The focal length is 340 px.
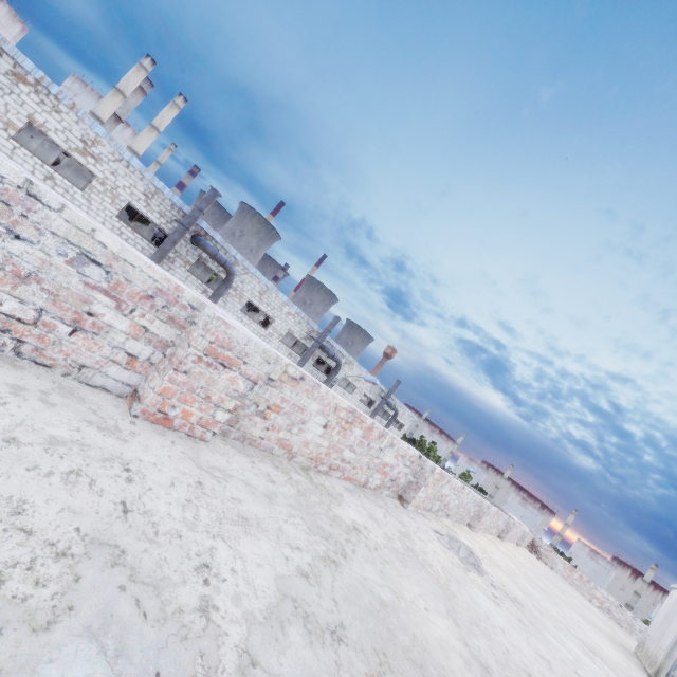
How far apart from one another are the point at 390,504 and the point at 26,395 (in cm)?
448

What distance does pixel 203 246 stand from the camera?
19.8 m

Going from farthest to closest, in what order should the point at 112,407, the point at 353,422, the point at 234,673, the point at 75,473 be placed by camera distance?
the point at 353,422
the point at 112,407
the point at 75,473
the point at 234,673

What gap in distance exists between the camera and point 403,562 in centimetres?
313

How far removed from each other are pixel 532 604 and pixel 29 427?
7.43m

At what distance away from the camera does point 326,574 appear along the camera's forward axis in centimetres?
202

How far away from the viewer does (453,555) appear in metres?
4.74

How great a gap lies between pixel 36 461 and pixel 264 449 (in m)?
1.97

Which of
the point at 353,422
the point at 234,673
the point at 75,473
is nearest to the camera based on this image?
the point at 234,673

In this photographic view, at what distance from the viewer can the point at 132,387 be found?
2.18 meters

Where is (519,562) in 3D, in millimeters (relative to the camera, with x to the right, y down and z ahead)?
(5330, 6573, 9945)

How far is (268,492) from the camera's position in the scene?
2.45 m

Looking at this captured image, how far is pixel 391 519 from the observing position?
4.15m

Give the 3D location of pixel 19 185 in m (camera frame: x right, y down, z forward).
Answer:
(-1.43, -0.68, 1.52)

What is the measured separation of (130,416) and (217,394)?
0.52m

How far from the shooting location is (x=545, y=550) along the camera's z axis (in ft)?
58.3

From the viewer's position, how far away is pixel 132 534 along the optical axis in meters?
1.31

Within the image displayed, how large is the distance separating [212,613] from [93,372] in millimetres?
1478

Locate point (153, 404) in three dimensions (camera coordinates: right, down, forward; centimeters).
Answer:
(-114, 41, 210)

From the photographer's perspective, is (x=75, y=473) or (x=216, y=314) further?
(x=216, y=314)

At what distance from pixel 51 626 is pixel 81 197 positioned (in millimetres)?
20965

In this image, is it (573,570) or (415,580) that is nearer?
(415,580)

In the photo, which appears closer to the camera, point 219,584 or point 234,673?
point 234,673
